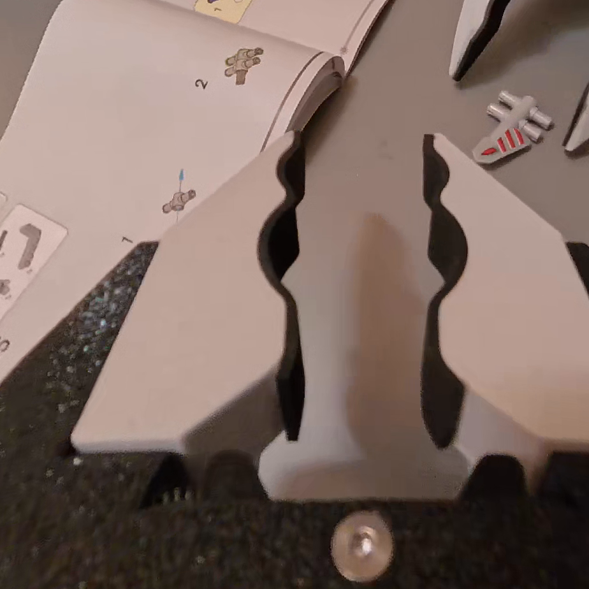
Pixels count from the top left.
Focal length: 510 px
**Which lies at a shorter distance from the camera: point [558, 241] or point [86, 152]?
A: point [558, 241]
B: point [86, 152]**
A: point [558, 241]

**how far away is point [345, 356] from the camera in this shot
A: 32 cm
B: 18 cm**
B: 18 cm

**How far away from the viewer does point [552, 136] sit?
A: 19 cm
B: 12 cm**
A: 19 cm

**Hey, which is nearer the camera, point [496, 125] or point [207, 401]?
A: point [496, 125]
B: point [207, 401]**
B: point [207, 401]

